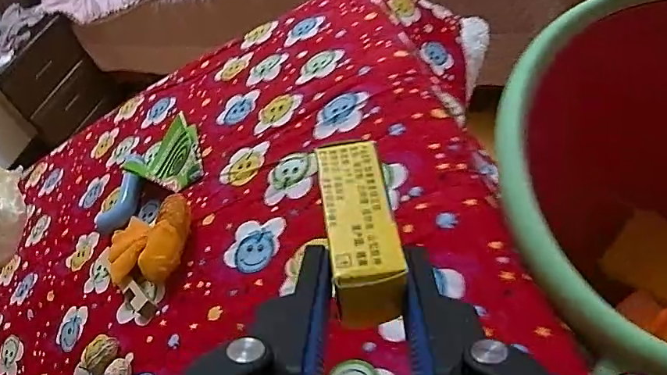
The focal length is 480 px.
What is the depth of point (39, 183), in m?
0.459
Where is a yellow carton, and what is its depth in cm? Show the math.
Pixel: (361, 223)
Edges: (326, 240), (398, 229)
Size in the image = sqrt((398 - 326)**2 + (240 - 229)**2) = 73 px
Real size ~ 1.7 cm
Depth = focal length * real size / size in the image = 480 * 1.7 / 73 = 11.2 cm
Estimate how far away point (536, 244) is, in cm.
18.3
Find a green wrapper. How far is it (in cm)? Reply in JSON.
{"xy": [176, 156], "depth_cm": 34.6}
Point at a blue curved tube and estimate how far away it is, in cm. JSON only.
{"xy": [121, 203], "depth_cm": 32.6}
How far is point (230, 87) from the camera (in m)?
0.408
